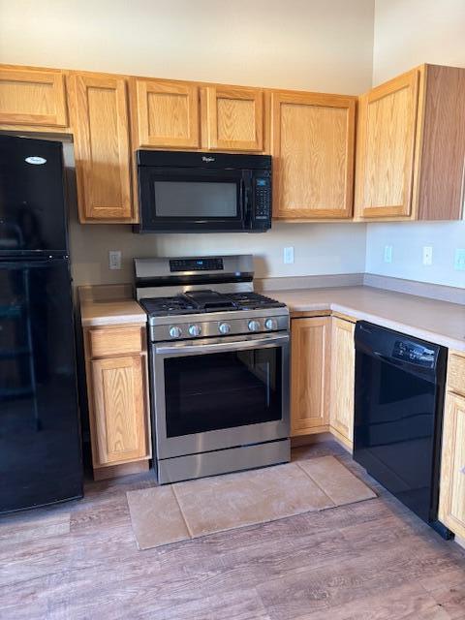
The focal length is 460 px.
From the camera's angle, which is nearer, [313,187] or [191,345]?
[191,345]

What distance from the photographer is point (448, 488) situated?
73.0 inches

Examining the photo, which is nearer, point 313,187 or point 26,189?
point 26,189

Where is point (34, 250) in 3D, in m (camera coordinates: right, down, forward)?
(-0.85, -0.26, 1.95)

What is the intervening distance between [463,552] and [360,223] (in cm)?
214

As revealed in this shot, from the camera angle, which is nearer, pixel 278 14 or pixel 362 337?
pixel 362 337

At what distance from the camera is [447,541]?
6.38ft

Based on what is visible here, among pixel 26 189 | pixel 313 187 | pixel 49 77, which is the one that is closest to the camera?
pixel 26 189

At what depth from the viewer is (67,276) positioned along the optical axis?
2039 mm

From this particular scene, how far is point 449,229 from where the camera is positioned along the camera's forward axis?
2.53 m

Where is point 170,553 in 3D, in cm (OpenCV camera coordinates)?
(-26, 102, 190)

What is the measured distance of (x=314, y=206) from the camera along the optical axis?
2.81m

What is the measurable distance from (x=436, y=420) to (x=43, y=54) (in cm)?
271

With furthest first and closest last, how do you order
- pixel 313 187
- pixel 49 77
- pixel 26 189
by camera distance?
pixel 313 187 → pixel 49 77 → pixel 26 189

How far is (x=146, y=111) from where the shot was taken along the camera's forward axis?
2412mm

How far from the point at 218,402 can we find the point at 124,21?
7.30 ft

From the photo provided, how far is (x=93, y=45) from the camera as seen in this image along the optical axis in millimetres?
2572

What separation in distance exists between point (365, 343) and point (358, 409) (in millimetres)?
376

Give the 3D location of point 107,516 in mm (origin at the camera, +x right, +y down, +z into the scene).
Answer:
(-592, 976, 2148)

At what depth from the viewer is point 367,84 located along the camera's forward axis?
3141mm

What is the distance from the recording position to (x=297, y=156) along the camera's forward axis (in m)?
2.72

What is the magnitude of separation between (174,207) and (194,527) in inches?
63.1

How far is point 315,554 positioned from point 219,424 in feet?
2.66
